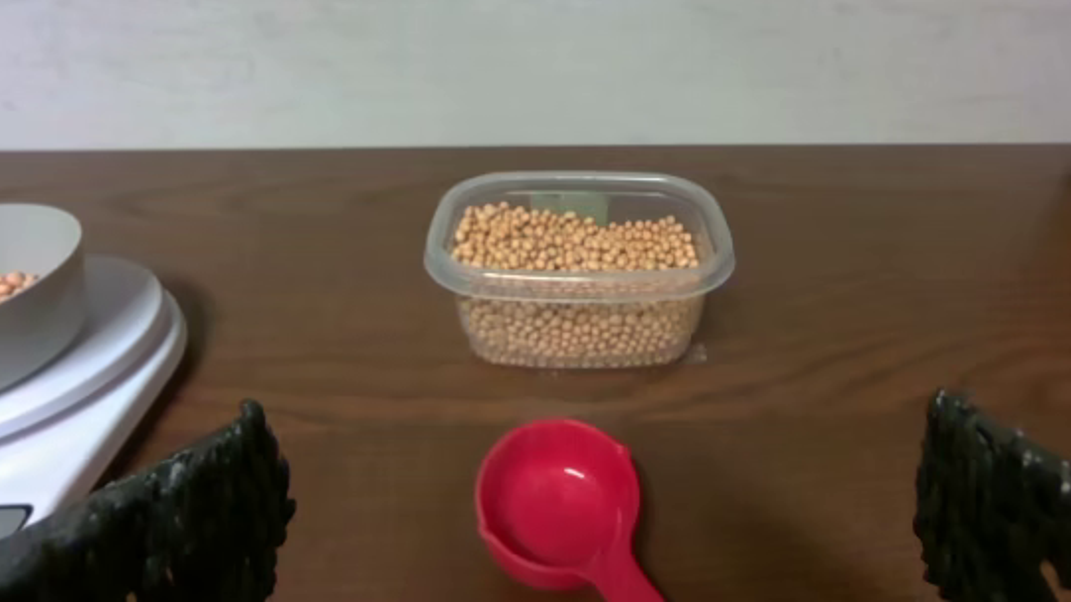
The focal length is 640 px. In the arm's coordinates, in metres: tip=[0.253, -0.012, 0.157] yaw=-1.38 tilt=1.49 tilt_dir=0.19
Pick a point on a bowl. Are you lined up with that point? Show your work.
Bowl: pixel (22, 236)
Spot straight below the gripper: below the image
Error right in the image ≈ -0.296 m
Error up in the image ≈ 0.221 m
Image right, in the arm's axes = (cos(yaw), sin(yaw)) = (cos(-1.38), sin(-1.38)) = (0.190, -0.982)
Image up, in the arm's axes = (-sin(yaw), cos(yaw)) = (0.982, 0.190)
Move = error right × image right + error up × image up = -0.296 × (0.190, -0.982) + 0.221 × (0.982, 0.190) = (0.161, 0.333) m
Target = tip + move = (0.253, -0.012) + (0.161, 0.333) = (0.414, 0.321) m
Length of the move = √(0.161² + 0.333²) = 0.370 m
Lined up (within 0.02 m)? 0.370 ≥ 0.02, so no
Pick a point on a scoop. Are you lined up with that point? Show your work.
Scoop: pixel (559, 486)
Spot straight below the gripper: below the image
Error right in the image ≈ -0.014 m
Error up in the image ≈ 0.120 m
Image right, in the arm's axes = (cos(yaw), sin(yaw)) = (cos(-1.38), sin(-1.38)) = (0.190, -0.982)
Image up, in the arm's axes = (-sin(yaw), cos(yaw)) = (0.982, 0.190)
Move = error right × image right + error up × image up = -0.014 × (0.190, -0.982) + 0.120 × (0.982, 0.190) = (0.115, 0.037) m
Target = tip + move = (0.253, -0.012) + (0.115, 0.037) = (0.368, 0.025) m
Length of the move = √(0.115² + 0.037²) = 0.121 m
Lined up (within 0.02 m)? 0.121 ≥ 0.02, so no
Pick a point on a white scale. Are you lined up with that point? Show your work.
White scale: pixel (48, 430)
Spot straight below the gripper: below the image
Error right in the image ≈ -0.240 m
Error up in the image ≈ 0.136 m
Image right, in the arm's axes = (cos(yaw), sin(yaw)) = (cos(-1.38), sin(-1.38)) = (0.190, -0.982)
Image up, in the arm's axes = (-sin(yaw), cos(yaw)) = (0.982, 0.190)
Move = error right × image right + error up × image up = -0.240 × (0.190, -0.982) + 0.136 × (0.982, 0.190) = (0.088, 0.262) m
Target = tip + move = (0.253, -0.012) + (0.088, 0.262) = (0.341, 0.250) m
Length of the move = √(0.088² + 0.262²) = 0.276 m
Lined up (within 0.02 m)? 0.276 ≥ 0.02, so no
